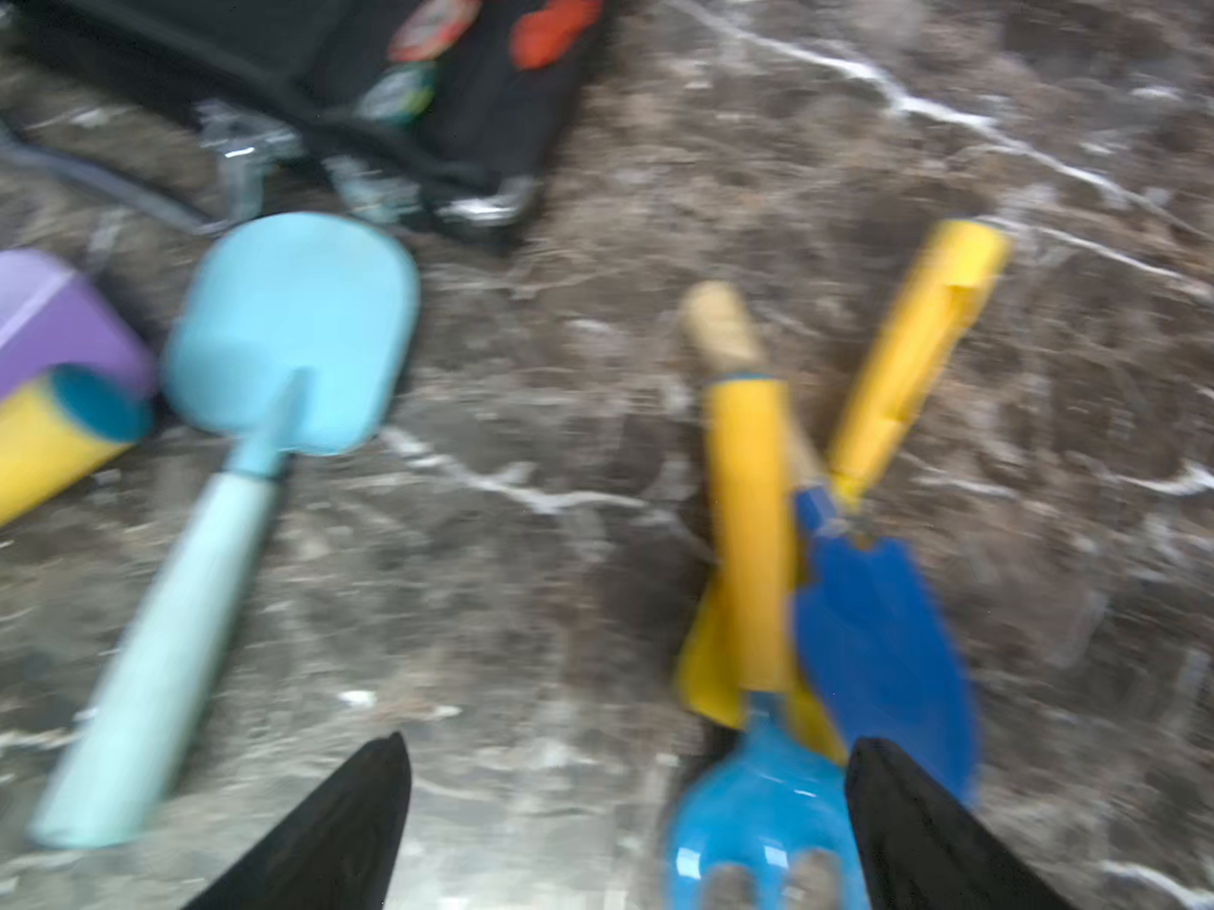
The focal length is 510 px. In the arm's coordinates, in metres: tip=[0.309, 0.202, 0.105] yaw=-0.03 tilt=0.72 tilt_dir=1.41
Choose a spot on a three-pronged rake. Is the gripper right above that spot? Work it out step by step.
Three-pronged rake: pixel (760, 819)
Where the gripper would land: (596, 683)
Error right in the image ≈ 0.056 m
Error up in the image ≈ -0.040 m
Image right, in the arm's axes = (cos(yaw), sin(yaw)) = (cos(-0.03), sin(-0.03)) = (1.000, -0.030)
Image up, in the arm's axes = (-sin(yaw), cos(yaw)) = (0.030, 1.000)
Move = error right × image right + error up × image up = 0.056 × (1.000, -0.030) + (-0.040) × (0.030, 1.000) = (0.055, -0.042) m
Target = tip + move = (0.309, 0.202) + (0.055, -0.042) = (0.364, 0.160) m
Distance to move = √(0.055² + (-0.042)²) = 0.069 m
Lined up (within 0.02 m)? 0.069 ≥ 0.02, so no
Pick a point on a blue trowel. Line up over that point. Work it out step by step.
Blue trowel: pixel (877, 629)
Where the gripper would land: (596, 683)
Error right in the image ≈ 0.105 m
Error up in the image ≈ 0.018 m
Image right, in the arm's axes = (cos(yaw), sin(yaw)) = (cos(-0.03), sin(-0.03)) = (1.000, -0.030)
Image up, in the arm's axes = (-sin(yaw), cos(yaw)) = (0.030, 1.000)
Move = error right × image right + error up × image up = 0.105 × (1.000, -0.030) + 0.018 × (0.030, 1.000) = (0.106, 0.015) m
Target = tip + move = (0.309, 0.202) + (0.106, 0.015) = (0.415, 0.217) m
Distance to move = √(0.106² + 0.015²) = 0.107 m
Lined up before the move (within 0.02 m)? 0.107 ≥ 0.02, so no
